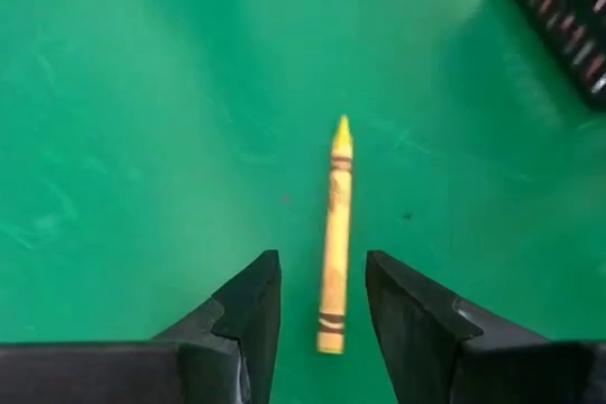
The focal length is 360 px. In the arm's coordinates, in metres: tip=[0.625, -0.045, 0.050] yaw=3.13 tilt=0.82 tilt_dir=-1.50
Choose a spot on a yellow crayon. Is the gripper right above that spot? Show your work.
Yellow crayon: at (332, 310)
Going straight down, the gripper lands at: (323, 293)
Gap right in the image ≈ 0.003 m
Gap up in the image ≈ -0.007 m
Image right, in the arm's axes = (cos(yaw), sin(yaw)) = (cos(3.13), sin(3.13)) = (-1.000, 0.012)
Image up, in the arm's axes = (-sin(yaw), cos(yaw)) = (-0.012, -1.000)
Move = gap right × image right + gap up × image up = 0.003 × (-1.000, 0.012) + (-0.007) × (-0.012, -1.000) = (-0.003, 0.007) m
New position = tip + move = (0.625, -0.045) + (-0.003, 0.007) = (0.622, -0.038) m
Length of the move = √((-0.003)² + 0.007²) = 0.008 m
Lined up (within 0.02 m)? 0.008 < 0.02, so yes
